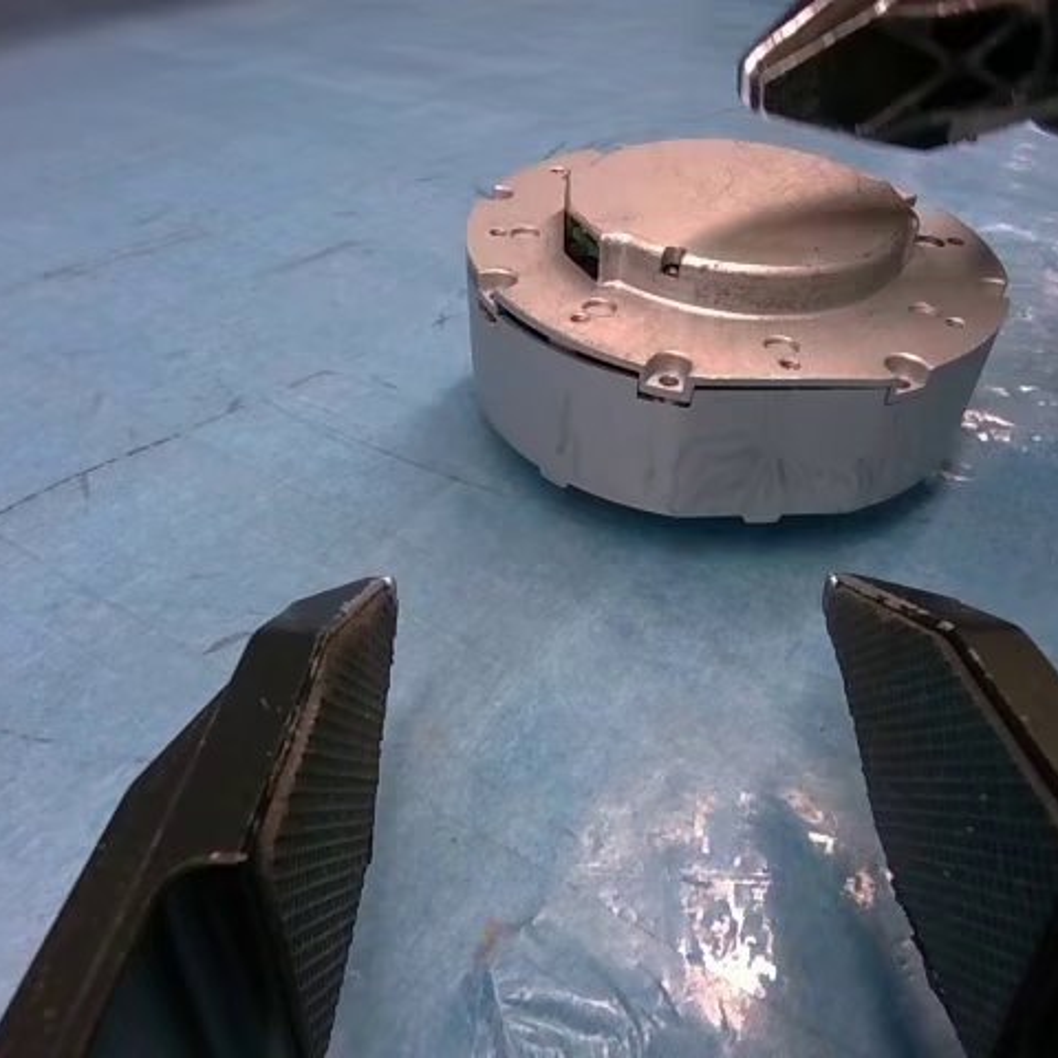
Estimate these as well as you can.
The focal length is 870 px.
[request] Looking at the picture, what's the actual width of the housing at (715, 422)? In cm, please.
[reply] roughly 8.6 cm
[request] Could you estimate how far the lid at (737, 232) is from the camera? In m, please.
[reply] I'd say 0.140 m.
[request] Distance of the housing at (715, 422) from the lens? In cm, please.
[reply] I'd say 12.8 cm.
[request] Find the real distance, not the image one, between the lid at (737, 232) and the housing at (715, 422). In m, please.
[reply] Roughly 0.035 m.
